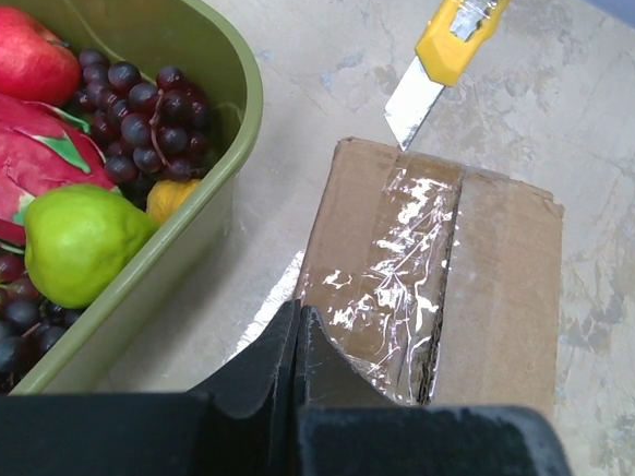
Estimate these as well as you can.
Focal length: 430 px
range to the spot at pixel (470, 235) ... 16 cm
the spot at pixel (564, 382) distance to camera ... 38 cm
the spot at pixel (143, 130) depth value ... 27 cm
